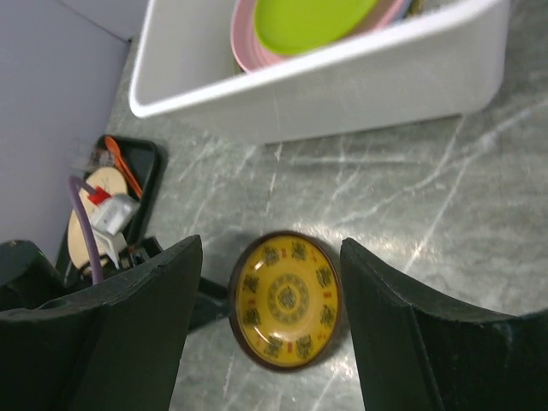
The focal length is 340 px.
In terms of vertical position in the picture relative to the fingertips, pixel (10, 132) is further up.
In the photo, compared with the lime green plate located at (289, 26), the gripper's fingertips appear lower.
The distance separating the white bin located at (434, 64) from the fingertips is 167 mm.
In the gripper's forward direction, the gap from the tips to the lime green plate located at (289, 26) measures 271 mm.
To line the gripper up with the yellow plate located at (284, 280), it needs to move 9 mm right.
